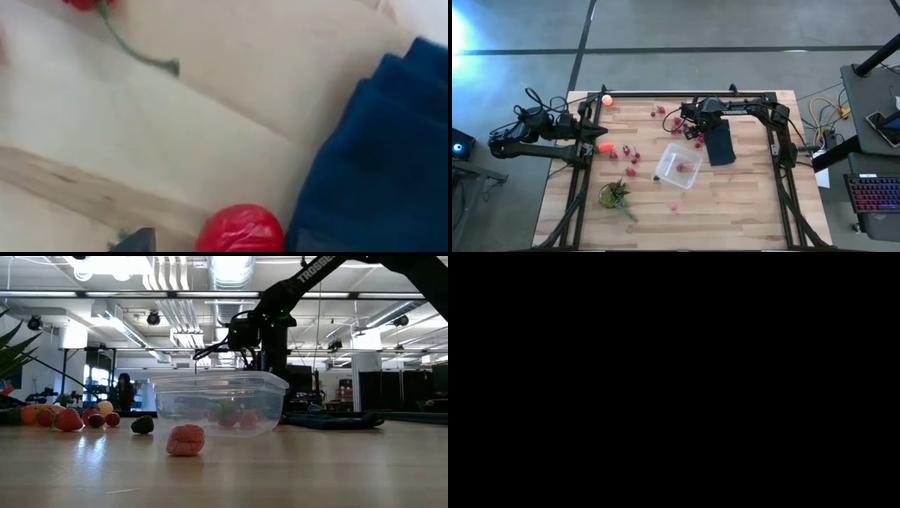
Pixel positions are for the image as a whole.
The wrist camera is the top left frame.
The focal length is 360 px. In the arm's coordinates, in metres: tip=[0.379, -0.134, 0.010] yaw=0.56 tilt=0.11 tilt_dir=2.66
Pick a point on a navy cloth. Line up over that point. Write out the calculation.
Navy cloth: at (425, 183)
Going straight down, the gripper lands at: (235, 241)
Offset right in the picture ~ 0.058 m
Offset up in the picture ~ 0.017 m
Picture right, in the arm's axes = (cos(yaw), sin(yaw)) = (cos(0.56), sin(0.56)) = (0.847, 0.531)
Picture up, in the arm's axes = (-sin(yaw), cos(yaw)) = (-0.531, 0.847)
Move = offset right * picture right + offset up * picture up = 0.058 * (0.847, 0.531) + 0.017 * (-0.531, 0.847) = (0.040, 0.045) m
New position = tip + move = (0.379, -0.134) + (0.040, 0.045) = (0.419, -0.089) m
Length of the move = sqrt(0.040**2 + 0.045**2) = 0.060 m
Lined up before moving (within 0.02 m)? 0.060 >= 0.02, so no
